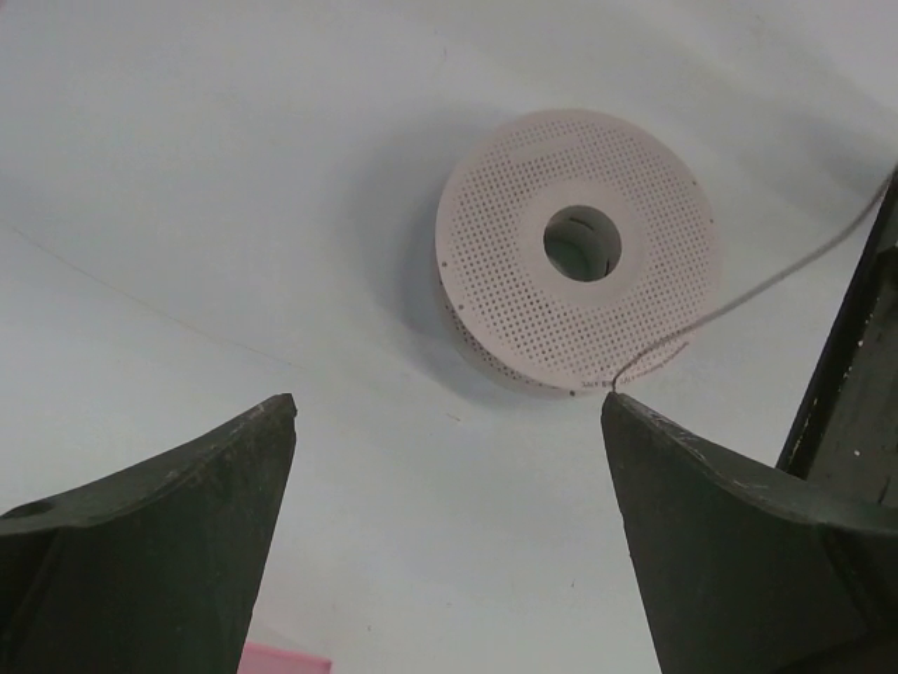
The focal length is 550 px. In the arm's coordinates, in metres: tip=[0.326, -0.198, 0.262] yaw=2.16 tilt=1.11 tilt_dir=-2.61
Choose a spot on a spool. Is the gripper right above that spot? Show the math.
Spool: pixel (491, 239)
Where the gripper would land: (414, 437)
Offset right in the picture ≈ 0.047 m
Offset up in the picture ≈ 0.125 m
Picture right, in the arm's axes = (cos(yaw), sin(yaw)) = (cos(2.16), sin(2.16)) = (-0.556, 0.831)
Picture up, in the arm's axes = (-sin(yaw), cos(yaw)) = (-0.831, -0.556)
Move = offset right × picture right + offset up × picture up = 0.047 × (-0.556, 0.831) + 0.125 × (-0.831, -0.556) = (-0.130, -0.030) m
Target = tip + move = (0.326, -0.198) + (-0.130, -0.030) = (0.196, -0.228) m
Length of the move = √((-0.130)² + (-0.030)²) = 0.133 m
Lined up (within 0.02 m)? 0.133 ≥ 0.02, so no
